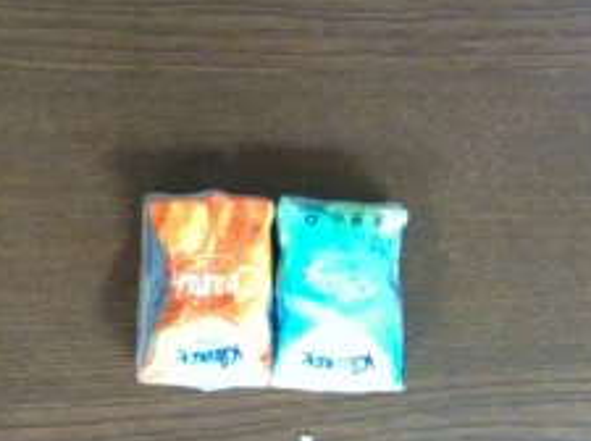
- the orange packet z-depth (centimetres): 32.7
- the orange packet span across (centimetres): 5.2
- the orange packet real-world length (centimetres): 7.6
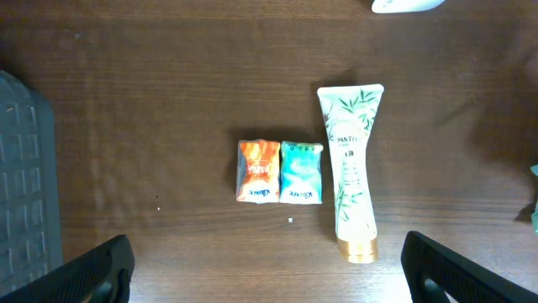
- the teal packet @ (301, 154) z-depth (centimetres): 32.5
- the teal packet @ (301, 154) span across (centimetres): 4.7
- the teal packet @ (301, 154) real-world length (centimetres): 7.2
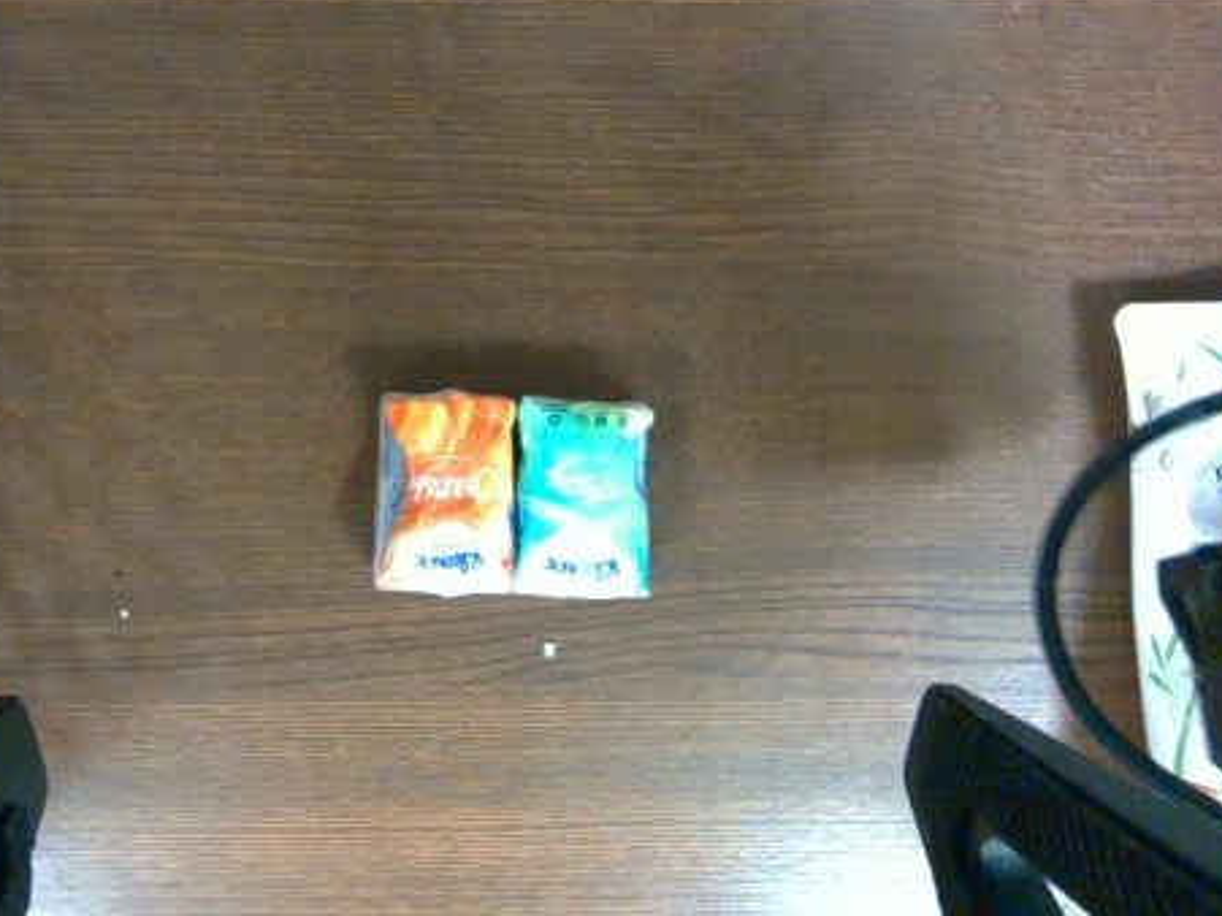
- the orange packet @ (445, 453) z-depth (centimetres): 32.7
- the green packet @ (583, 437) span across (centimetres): 4.7
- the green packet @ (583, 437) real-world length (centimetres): 7.3
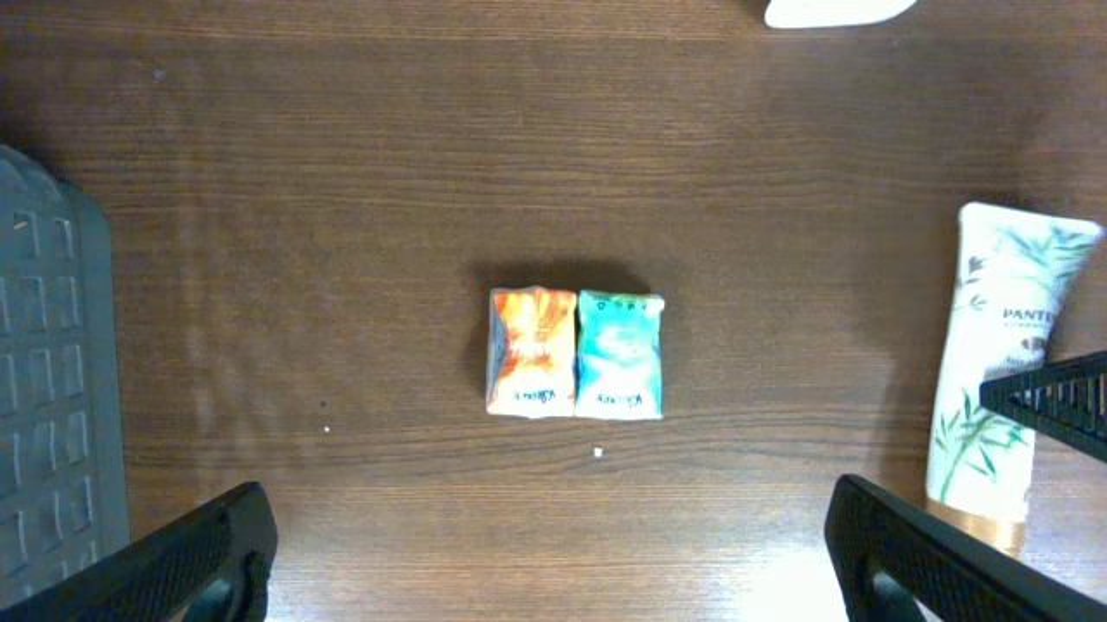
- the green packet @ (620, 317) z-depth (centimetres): 32.5
